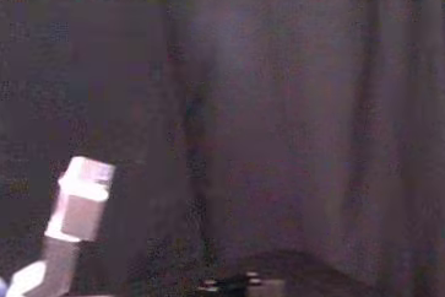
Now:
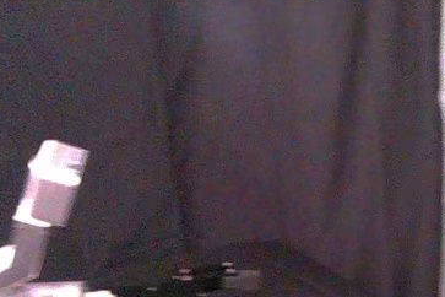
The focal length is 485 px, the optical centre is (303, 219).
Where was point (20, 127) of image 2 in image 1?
[43, 146]
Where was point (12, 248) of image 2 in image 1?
[43, 264]
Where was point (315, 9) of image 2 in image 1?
[328, 18]
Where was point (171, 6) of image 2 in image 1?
[186, 23]
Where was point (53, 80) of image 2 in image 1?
[74, 99]
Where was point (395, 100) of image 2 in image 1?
[410, 105]
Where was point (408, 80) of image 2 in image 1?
[423, 84]
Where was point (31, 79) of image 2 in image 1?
[53, 99]
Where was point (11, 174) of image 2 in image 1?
[36, 193]
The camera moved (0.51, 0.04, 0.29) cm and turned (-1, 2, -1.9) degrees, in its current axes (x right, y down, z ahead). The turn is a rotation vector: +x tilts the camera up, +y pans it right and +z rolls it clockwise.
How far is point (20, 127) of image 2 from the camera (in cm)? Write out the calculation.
Same point in image 1: (43, 146)
Lens distortion: small
Without the rotation = (43, 146) rotated by (1, -2, 1.9) degrees = (23, 127)
Parallax in x = 23 - 20 = 3 px, too small to triangulate
Depth ~ 71.4 cm
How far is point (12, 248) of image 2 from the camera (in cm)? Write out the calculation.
Same point in image 1: (43, 264)
Lens distortion: small
Without the rotation = (43, 264) rotated by (1, -2, 1.9) degrees = (20, 247)
Parallax in x = 20 - 12 = 8 px, too small to triangulate
Depth ~ 33.1 cm
